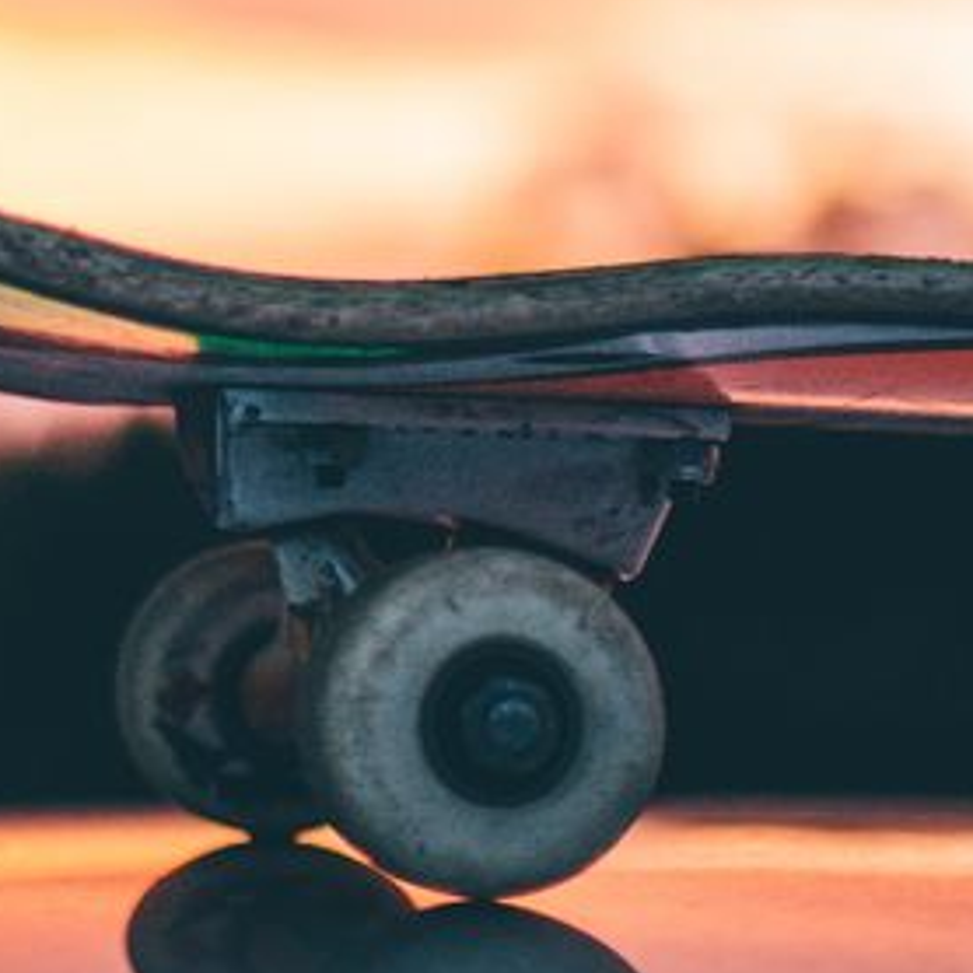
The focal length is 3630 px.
I'd like the distance from the camera to the skateboard truck.
0.518 meters

what's the real distance point (x=344, y=365) to the skateboard truck located at (x=418, y=638)
0.042 meters

For this image, is point (x=526, y=351) less than 1.1 meters away from the camera?
yes

Quick one: depth of point (x=344, y=365)?
0.531 meters

